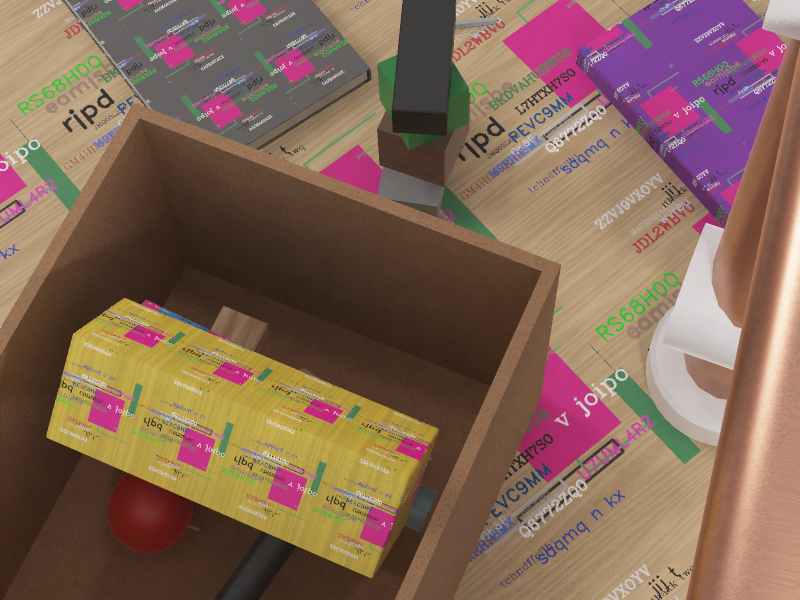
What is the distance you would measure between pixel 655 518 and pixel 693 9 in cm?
42.7

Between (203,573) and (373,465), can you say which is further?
(203,573)

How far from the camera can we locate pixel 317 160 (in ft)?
4.272

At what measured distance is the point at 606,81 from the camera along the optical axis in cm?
130.4

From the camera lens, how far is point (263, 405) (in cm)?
94.4

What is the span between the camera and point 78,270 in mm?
1062

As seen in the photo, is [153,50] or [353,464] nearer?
[353,464]

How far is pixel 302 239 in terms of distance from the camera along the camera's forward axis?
1.124m

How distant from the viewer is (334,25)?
1.356 m

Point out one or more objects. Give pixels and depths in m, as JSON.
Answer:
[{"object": "block", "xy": [424, 67], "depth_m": 1.146}]

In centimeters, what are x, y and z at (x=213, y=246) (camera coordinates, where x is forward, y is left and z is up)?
(120.3, 13.7, 3.9)

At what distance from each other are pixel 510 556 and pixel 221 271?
0.306 meters

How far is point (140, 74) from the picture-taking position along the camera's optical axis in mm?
1319

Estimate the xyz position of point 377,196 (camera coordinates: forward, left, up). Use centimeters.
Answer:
(103.6, 1.4, 6.6)

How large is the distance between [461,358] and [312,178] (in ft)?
0.705

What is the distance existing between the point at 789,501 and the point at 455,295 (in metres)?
0.403

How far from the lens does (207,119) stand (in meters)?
1.299
